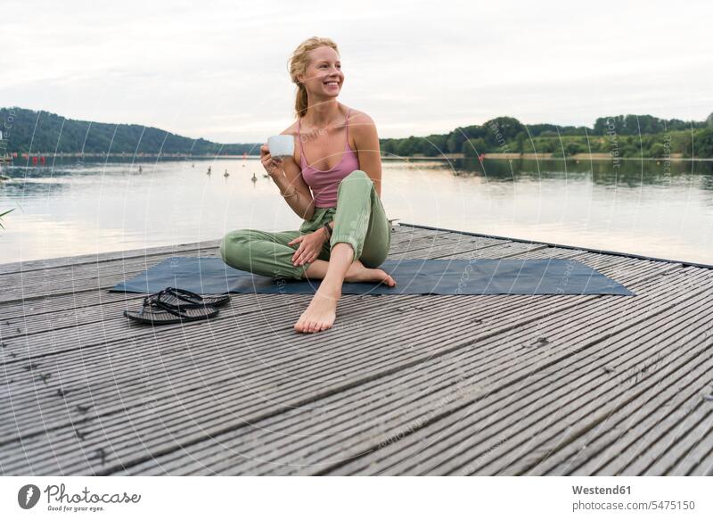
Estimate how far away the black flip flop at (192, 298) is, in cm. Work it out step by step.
Edge pixels: (147, 295), (230, 300)
Actual size: about 36.3 cm
Apparent size = sqrt((230 - 147)^2 + (300 - 295)^2) = 83 px
Focal length: about 610 px
Distance from the camera = focal length * actual size / apparent size = 610 * 36.3 / 83 = 266.8 cm
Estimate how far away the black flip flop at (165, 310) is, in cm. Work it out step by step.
Edge pixels: (123, 314), (219, 309)
Actual size: about 39.2 cm
Apparent size = sqrt((219 - 123)^2 + (314 - 309)^2) = 96 px
Distance from the camera = focal length * actual size / apparent size = 610 * 39.2 / 96 = 249.1 cm
